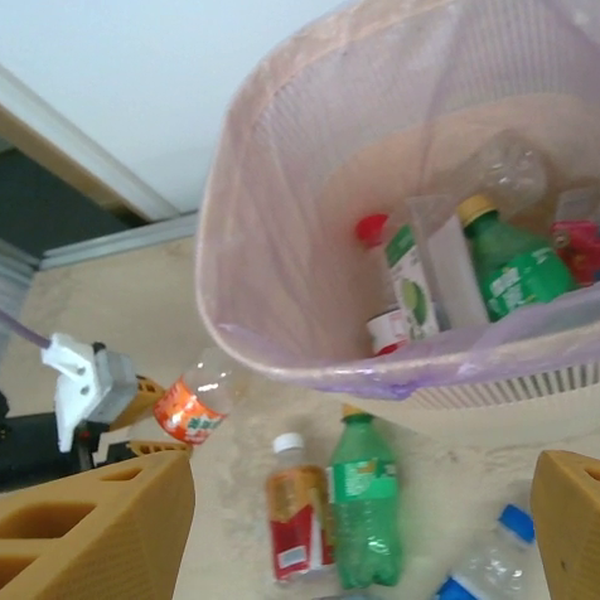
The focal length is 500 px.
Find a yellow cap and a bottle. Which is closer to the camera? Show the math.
Yellow cap: at (478, 203), depth ≈ 36.1 cm
Bottle: at (363, 483), depth ≈ 42.6 cm
Comparison: 36.1 < 42.6
Closer to the camera: yellow cap
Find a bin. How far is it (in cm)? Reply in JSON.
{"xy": [388, 90], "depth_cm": 35.9}
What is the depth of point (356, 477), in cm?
42.8
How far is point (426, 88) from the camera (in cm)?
35.8
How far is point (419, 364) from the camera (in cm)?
19.1
